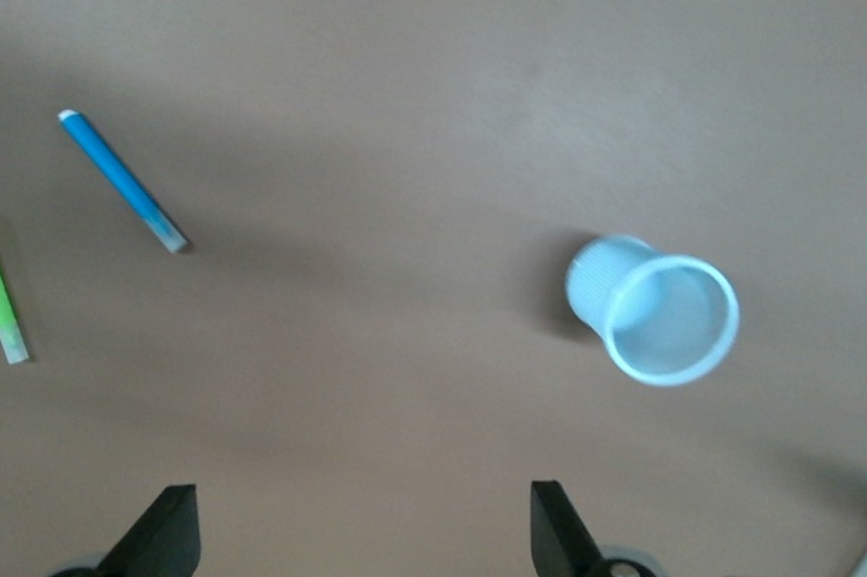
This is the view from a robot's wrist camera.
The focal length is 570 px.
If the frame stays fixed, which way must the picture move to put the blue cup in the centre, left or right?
Left.
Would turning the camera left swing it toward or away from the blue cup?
Away from.
